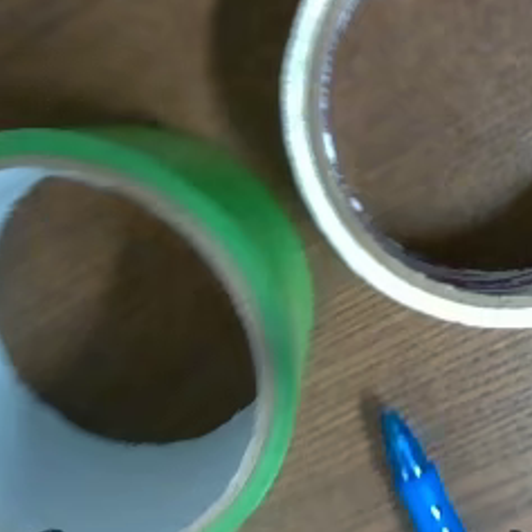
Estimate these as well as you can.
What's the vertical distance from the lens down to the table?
171 millimeters
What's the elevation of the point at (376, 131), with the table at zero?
0 millimeters
